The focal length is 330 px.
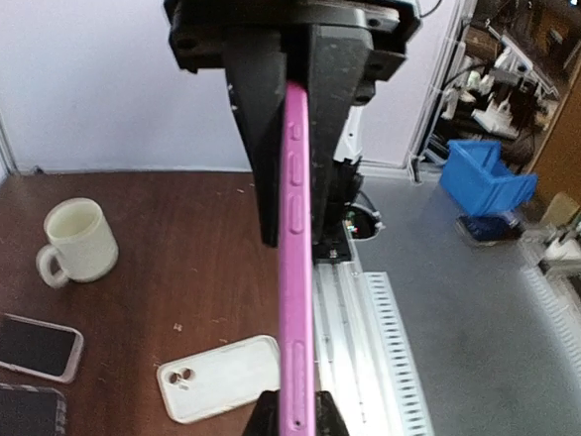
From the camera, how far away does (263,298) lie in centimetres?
46.1

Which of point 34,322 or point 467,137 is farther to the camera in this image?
point 467,137

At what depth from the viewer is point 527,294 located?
1.685 ft

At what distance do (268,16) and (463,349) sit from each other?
49.2 cm

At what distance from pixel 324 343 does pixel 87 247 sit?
0.354m

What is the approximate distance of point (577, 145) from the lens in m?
1.979

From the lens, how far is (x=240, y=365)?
380 millimetres

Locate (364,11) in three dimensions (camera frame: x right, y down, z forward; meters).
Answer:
(0.028, -0.079, 0.108)

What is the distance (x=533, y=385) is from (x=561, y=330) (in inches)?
6.30

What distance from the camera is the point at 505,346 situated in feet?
1.403

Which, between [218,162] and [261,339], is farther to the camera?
[218,162]

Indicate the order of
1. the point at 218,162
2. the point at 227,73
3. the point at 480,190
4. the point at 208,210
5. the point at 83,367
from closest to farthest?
1. the point at 227,73
2. the point at 83,367
3. the point at 208,210
4. the point at 480,190
5. the point at 218,162

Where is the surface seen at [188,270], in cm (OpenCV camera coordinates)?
(-15.3, 7.8, 48.3)

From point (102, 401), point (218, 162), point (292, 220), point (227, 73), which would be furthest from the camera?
point (218, 162)

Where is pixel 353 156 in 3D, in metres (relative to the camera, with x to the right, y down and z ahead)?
(0.088, -0.088, 0.460)

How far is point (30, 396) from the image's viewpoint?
283 millimetres

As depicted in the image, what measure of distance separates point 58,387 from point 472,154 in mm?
929

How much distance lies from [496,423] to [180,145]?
2.551 ft

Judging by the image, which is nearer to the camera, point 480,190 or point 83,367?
point 83,367

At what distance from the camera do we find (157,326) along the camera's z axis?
15.96 inches

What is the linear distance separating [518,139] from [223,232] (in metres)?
1.222

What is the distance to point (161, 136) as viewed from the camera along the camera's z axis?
0.683 meters

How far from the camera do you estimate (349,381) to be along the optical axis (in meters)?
0.378
